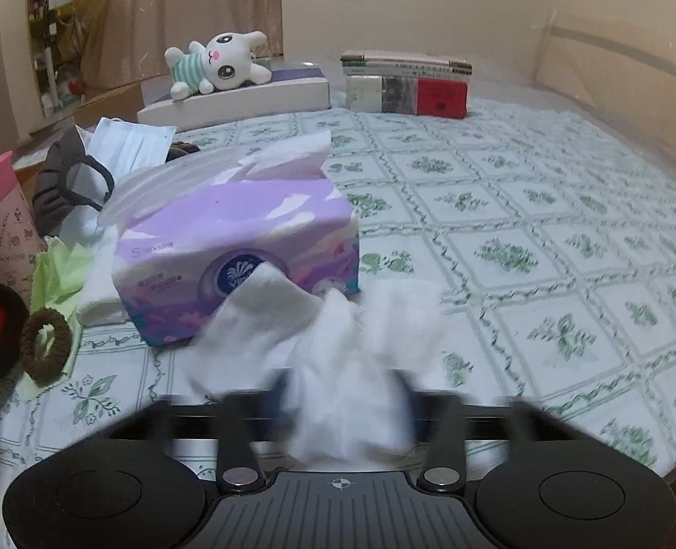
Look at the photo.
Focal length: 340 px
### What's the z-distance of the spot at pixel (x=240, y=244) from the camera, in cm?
Approximately 16.8 cm.

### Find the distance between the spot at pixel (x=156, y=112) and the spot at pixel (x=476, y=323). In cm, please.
About 62.0 cm.

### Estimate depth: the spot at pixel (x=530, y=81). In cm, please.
128.2 cm or so.

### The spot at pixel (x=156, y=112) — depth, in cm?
I'd estimate 51.8 cm.

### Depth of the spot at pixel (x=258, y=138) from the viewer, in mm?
The camera is 469 mm from the spot at pixel (x=258, y=138).

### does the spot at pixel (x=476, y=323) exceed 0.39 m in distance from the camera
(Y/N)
N.

